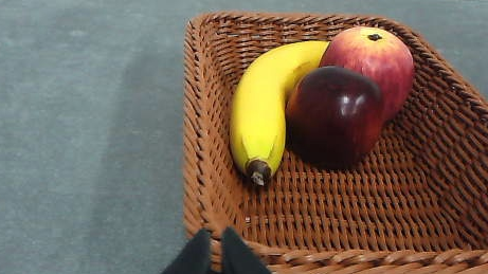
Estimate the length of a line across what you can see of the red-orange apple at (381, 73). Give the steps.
Physical size ≈ 6.8 cm
Edge pixels: (339, 33), (407, 97)
Size in pixels = sqrt((407 - 339)^2 + (97 - 33)^2) = 93 px
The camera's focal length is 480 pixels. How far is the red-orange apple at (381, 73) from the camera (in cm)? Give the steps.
Depth = focal length * physical size / size in pixels = 480 * 6.8 / 93 = 35.1 cm
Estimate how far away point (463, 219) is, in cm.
28.4
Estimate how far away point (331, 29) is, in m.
0.429
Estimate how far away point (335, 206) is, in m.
0.298
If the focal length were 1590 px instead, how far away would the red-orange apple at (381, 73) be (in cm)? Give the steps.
Depth = focal length * physical size / size in pixels = 1590 * 6.8 / 93 = 116.3 cm
